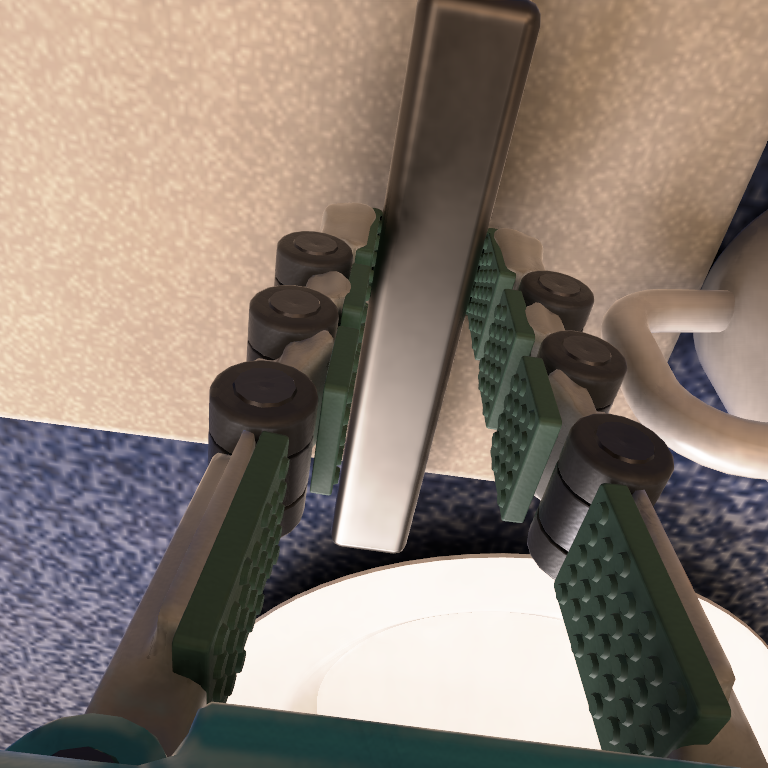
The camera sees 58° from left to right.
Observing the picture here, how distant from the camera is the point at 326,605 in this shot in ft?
0.851

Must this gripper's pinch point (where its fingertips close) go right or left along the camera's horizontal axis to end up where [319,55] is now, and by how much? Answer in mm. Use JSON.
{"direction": "left", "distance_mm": 24}

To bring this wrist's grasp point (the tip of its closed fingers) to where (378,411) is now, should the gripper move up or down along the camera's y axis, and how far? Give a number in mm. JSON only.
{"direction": "down", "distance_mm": 26}

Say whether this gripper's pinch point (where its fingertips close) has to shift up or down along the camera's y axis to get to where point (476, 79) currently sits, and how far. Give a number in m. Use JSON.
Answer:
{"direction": "up", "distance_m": 0.041}

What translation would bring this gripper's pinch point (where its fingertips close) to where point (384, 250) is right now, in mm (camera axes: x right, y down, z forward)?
(-9, -12, 7)

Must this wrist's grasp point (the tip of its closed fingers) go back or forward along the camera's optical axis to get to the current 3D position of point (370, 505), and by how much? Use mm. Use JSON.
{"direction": "forward", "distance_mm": 53}

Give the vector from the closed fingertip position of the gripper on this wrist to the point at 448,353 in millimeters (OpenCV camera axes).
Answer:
(7, 11, 22)

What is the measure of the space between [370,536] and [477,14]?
14.3 cm

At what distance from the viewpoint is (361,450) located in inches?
7.44

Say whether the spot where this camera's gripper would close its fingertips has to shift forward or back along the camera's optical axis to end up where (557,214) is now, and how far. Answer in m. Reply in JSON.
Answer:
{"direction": "forward", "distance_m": 0.027}

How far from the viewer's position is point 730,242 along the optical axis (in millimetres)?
187

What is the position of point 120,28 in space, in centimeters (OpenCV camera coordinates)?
(-5.9, -8.0, 15.4)

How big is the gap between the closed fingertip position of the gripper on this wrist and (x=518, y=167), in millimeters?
47

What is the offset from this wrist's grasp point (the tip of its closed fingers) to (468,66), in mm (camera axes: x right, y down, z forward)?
(7, -43, -16)

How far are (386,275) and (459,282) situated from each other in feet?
0.056

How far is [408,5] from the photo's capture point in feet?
0.490

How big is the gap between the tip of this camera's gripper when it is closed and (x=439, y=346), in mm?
23

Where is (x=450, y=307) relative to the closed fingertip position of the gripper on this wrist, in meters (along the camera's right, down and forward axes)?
(0.007, 0.000, 0.014)

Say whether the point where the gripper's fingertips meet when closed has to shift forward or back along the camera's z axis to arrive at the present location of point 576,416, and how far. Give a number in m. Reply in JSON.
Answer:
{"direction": "back", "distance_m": 0.042}
